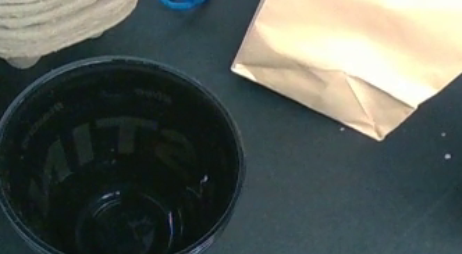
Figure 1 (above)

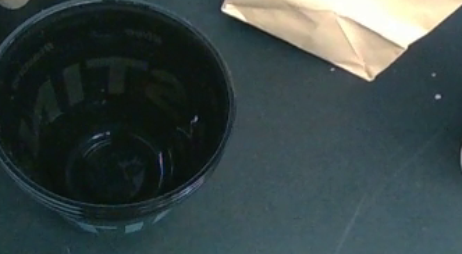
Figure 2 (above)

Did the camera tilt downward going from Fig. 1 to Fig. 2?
yes
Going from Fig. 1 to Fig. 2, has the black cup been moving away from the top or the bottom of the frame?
the bottom
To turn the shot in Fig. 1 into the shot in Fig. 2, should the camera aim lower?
yes
